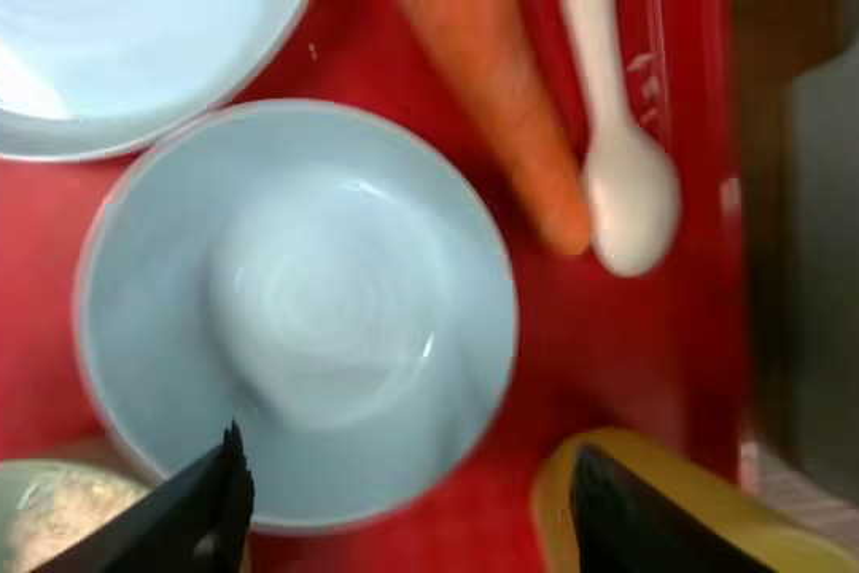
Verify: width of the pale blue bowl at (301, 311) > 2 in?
Yes
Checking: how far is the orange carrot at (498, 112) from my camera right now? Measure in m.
0.159 m
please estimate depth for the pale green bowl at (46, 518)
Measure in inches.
7.4 in
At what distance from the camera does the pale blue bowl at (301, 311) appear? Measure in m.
0.185 m
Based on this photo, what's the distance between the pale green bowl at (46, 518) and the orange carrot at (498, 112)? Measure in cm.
21.5 cm
